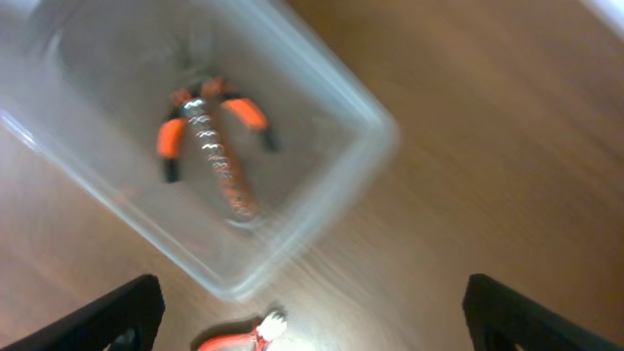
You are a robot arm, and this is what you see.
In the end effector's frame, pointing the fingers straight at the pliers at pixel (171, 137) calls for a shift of 5.5 inches left and 1.1 inches down.
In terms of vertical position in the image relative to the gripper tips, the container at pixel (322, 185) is further up.
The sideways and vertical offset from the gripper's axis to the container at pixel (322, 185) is 0.5 inches right and 3.1 inches down.
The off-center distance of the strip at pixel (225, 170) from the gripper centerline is 3.5 inches left.
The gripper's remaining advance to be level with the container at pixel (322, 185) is 9.0 inches.
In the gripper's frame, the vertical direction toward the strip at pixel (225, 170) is down.
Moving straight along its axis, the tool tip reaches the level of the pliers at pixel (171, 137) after 9.1 inches.
